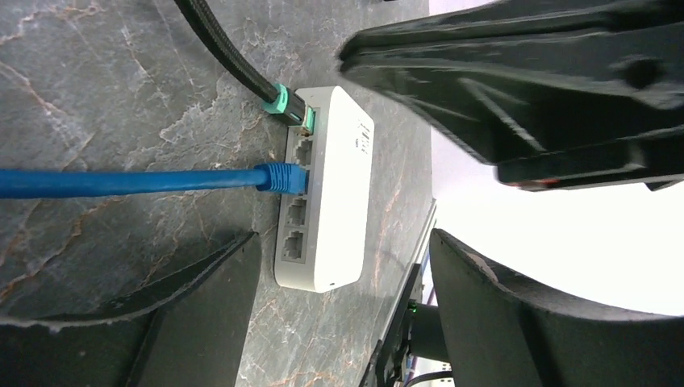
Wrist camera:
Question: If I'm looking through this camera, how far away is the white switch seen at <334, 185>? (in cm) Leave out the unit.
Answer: 17.4

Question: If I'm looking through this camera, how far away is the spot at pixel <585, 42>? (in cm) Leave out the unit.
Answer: 9.3

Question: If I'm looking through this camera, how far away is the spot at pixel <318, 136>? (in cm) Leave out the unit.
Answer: 16.6

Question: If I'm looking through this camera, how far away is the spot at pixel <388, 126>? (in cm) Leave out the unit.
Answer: 34.8

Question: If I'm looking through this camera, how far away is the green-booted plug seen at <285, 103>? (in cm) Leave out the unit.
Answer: 14.3

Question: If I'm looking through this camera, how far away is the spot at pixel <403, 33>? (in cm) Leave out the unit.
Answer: 10.3

